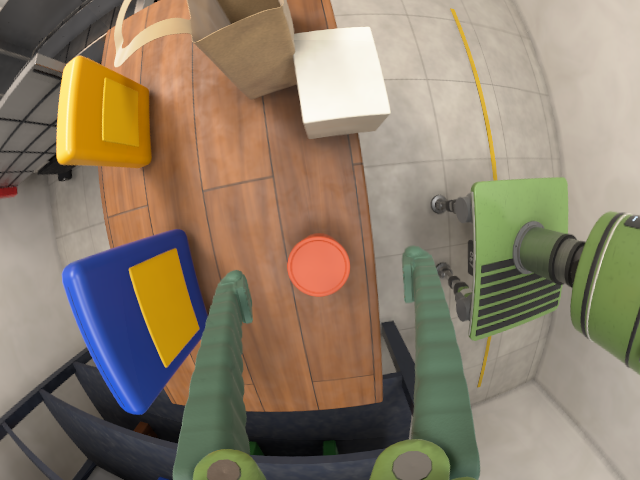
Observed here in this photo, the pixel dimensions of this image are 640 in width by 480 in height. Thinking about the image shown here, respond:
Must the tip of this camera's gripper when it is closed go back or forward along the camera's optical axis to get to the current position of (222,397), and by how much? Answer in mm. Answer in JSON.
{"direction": "back", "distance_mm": 154}

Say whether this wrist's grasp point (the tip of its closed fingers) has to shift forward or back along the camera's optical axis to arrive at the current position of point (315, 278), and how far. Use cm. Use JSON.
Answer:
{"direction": "forward", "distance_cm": 15.3}

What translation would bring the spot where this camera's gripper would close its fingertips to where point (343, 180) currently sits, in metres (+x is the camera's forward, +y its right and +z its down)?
(0.201, 0.036, -0.139)

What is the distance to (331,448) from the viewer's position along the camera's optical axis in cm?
91.6

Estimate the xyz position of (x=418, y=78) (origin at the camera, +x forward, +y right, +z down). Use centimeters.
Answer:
(107.7, 51.3, -84.1)

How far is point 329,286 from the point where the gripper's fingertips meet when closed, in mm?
159

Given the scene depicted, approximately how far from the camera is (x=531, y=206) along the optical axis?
0.685 meters

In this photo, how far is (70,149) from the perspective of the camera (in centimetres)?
21.6

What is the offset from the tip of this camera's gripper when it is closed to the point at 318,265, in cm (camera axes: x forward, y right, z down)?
(14.9, -0.7, 0.2)

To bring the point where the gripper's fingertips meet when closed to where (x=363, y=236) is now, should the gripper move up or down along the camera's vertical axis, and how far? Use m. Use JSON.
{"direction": "up", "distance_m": 0.042}

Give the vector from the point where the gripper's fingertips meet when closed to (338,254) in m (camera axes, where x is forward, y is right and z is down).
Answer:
(0.145, 0.023, -0.015)

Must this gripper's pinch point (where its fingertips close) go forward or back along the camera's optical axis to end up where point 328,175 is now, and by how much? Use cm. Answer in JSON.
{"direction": "forward", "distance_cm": 20.0}

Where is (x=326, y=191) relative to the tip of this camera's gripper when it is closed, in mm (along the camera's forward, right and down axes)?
(206, 6, -120)

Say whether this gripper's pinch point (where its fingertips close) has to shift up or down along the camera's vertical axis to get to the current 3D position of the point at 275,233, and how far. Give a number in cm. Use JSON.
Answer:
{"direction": "up", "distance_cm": 4.8}

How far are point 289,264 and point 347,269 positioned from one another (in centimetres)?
8.7

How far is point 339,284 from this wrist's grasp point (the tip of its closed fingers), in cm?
15.8

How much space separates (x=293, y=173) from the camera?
0.432 meters

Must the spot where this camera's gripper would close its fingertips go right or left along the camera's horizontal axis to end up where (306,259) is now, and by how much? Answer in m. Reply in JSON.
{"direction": "left", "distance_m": 0.025}

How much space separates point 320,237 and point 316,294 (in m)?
0.089
